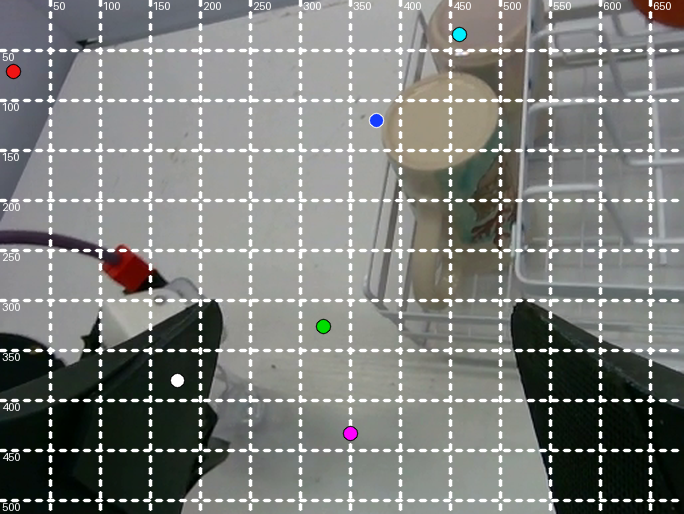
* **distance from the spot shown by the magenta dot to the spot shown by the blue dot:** 326 mm
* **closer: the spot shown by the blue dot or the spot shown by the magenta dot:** the spot shown by the magenta dot
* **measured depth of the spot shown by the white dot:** 119 mm
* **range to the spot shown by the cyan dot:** 361 mm
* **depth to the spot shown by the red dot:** 842 mm
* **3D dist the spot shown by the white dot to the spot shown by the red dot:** 929 mm
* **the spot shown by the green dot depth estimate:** 499 mm
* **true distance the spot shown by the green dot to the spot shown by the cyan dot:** 280 mm
